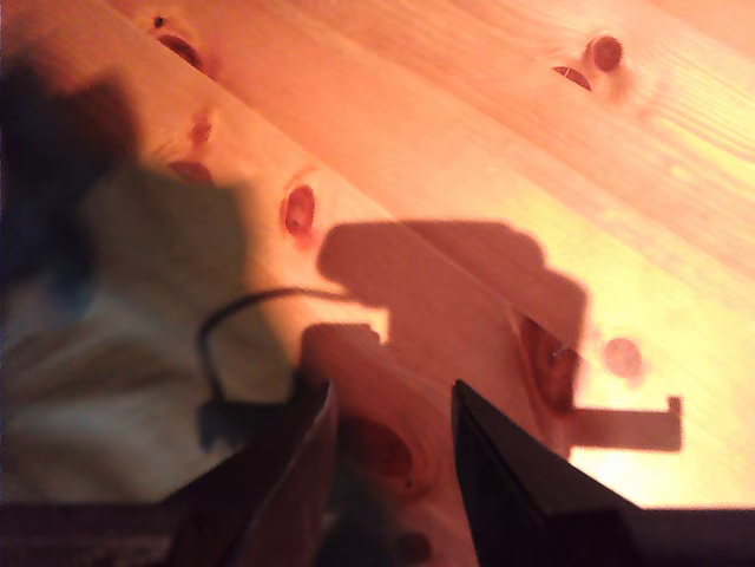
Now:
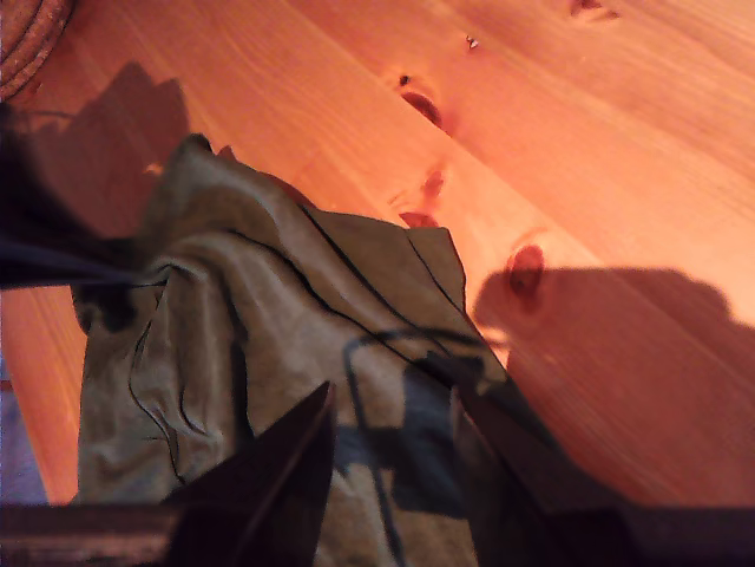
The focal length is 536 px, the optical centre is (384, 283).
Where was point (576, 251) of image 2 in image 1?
[342, 186]
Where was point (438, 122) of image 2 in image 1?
[199, 65]
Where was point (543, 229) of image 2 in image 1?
[311, 169]
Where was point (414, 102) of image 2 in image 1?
[172, 45]
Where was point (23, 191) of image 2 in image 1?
out of view
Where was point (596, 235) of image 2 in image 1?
[358, 170]
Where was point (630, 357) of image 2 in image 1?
[394, 277]
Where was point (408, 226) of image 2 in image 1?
[179, 176]
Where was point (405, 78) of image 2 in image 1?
[159, 20]
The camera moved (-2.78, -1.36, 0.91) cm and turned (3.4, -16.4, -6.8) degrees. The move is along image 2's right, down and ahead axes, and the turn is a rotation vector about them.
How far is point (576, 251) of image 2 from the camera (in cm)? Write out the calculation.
Same point in image 1: (342, 186)
Lens distortion: small
With the camera's turn undone = (342, 186) rotated by (-3.4, 16.4, 6.8) degrees = (507, 222)
Parallax in x = 507 - 576 = -69 px
Pixels from centre = 507 - 384 = 123 px
Depth = (focal length · move right - pixels from centre · move ahead) / parallax = (536 · (-2.78) - 123 · 0.91) / (-69) = (-1490.08 - 111.93) / (-69) = -1602.01 / (-69) = 23.2 cm
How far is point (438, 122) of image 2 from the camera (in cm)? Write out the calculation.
Same point in image 1: (199, 65)
Lens distortion: small
With the camera's turn undone = (199, 65) rotated by (-3.4, 16.4, 6.8) degrees = (384, 100)
Parallax in x = 384 - 438 = -54 px
Pixels from centre = 384 - 384 = 0 px
Depth = (focal length · move right - pixels from centre · move ahead) / parallax = (536 · (-2.78) - 0 · 0.91) / (-54) = (-1490.08 - 0) / (-54) = -1490.08 / (-54) = 27.6 cm
